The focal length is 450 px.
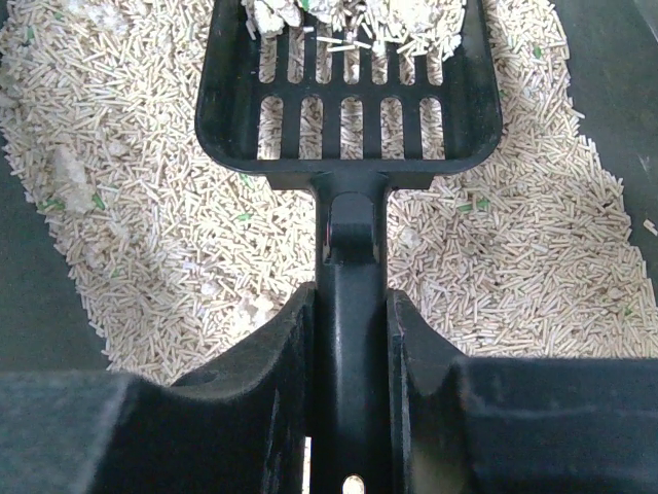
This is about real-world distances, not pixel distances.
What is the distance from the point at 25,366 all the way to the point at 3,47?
13.0 cm

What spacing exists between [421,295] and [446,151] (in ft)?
0.20

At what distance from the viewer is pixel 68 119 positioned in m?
0.20

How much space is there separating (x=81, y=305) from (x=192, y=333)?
53mm

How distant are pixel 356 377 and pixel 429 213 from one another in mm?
94

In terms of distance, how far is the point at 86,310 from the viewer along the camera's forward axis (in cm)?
20.6

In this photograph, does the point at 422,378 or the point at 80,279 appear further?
the point at 80,279

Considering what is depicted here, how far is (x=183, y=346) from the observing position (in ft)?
0.64

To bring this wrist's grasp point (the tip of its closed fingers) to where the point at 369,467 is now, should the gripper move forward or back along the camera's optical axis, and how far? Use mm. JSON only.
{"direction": "back", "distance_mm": 40}

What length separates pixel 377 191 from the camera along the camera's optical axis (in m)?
0.14

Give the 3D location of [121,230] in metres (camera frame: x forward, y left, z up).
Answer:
(0.198, 0.087, 0.007)

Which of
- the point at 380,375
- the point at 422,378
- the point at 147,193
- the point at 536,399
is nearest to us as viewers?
the point at 536,399

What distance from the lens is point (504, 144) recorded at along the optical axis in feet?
0.61

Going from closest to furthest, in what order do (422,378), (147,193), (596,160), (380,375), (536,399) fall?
(536,399) → (422,378) → (380,375) → (596,160) → (147,193)

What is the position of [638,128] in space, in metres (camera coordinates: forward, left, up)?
(0.153, -0.115, 0.044)

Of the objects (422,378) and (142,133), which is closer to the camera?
(422,378)

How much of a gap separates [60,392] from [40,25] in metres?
0.21

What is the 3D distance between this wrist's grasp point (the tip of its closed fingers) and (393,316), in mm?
34

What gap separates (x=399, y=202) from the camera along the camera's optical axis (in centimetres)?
19.0

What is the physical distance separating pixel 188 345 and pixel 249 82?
0.11 meters

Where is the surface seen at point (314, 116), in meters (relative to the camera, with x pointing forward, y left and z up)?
(0.181, 0.006, 0.052)

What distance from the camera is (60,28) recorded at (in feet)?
0.65

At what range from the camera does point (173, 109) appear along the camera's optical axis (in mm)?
202

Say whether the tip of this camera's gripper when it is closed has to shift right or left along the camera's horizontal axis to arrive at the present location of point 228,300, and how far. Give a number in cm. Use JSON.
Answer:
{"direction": "left", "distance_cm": 5.2}

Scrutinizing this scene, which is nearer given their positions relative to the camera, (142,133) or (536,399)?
(536,399)

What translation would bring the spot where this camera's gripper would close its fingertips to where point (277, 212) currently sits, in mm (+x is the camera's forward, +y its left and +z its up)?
(44, 32, 33)

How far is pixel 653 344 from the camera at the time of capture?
0.575 feet
